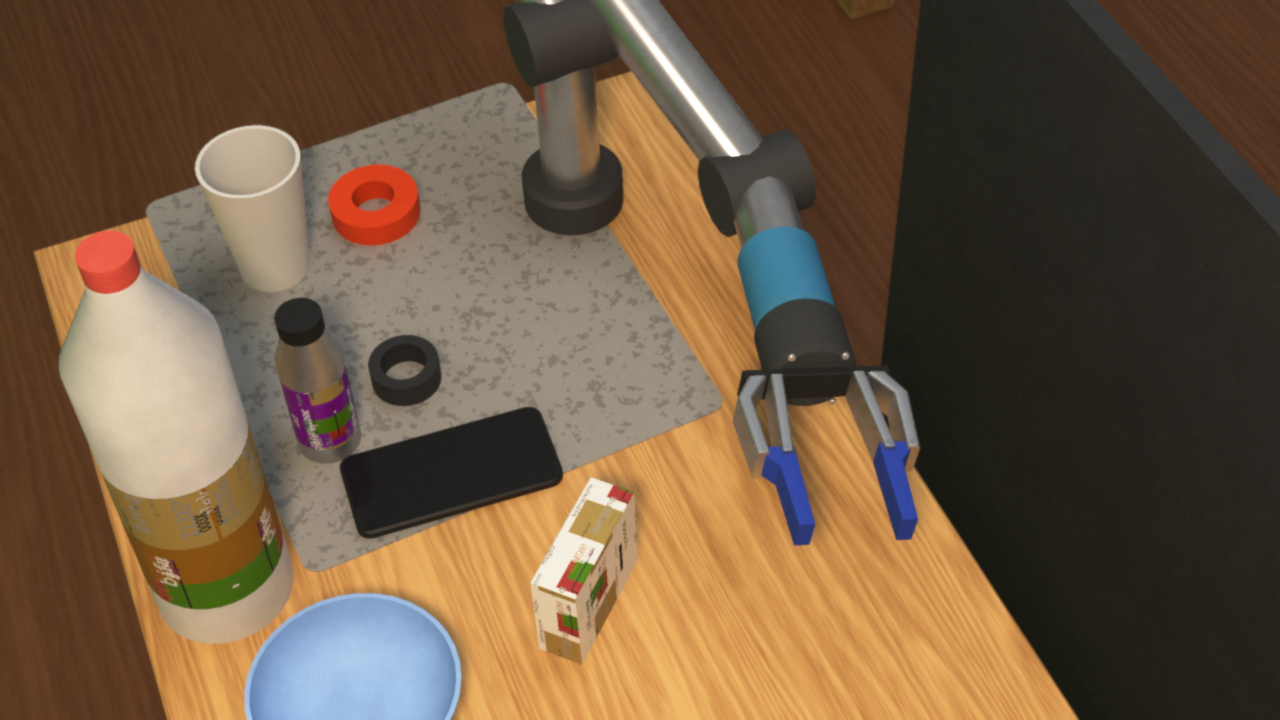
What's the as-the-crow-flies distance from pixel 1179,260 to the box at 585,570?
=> Approximately 20.4 inches
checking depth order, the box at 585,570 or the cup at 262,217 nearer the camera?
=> The box
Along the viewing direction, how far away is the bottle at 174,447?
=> Approximately 39.9 inches
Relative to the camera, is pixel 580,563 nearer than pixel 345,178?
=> Yes
